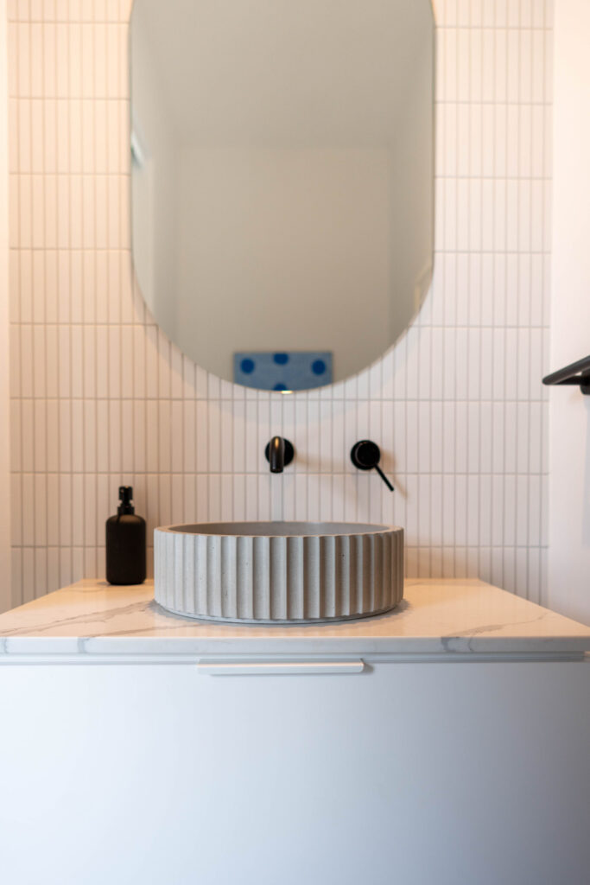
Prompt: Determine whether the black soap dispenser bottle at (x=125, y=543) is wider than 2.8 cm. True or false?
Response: True.

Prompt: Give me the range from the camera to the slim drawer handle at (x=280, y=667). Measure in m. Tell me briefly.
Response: The slim drawer handle at (x=280, y=667) lies at roughly 1.408 m from the camera.

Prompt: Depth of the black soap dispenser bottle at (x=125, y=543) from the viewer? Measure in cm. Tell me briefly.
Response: The depth of the black soap dispenser bottle at (x=125, y=543) is 178.9 cm.

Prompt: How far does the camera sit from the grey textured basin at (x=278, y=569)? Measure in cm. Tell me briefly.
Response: The grey textured basin at (x=278, y=569) appears at a camera distance of 146.2 cm.

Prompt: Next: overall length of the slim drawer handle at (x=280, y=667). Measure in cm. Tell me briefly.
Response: The real-world length of the slim drawer handle at (x=280, y=667) comes to approximately 23.4 cm.

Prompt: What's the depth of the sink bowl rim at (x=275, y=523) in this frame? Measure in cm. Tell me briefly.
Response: The range from the camera to the sink bowl rim at (x=275, y=523) is 177.4 cm.

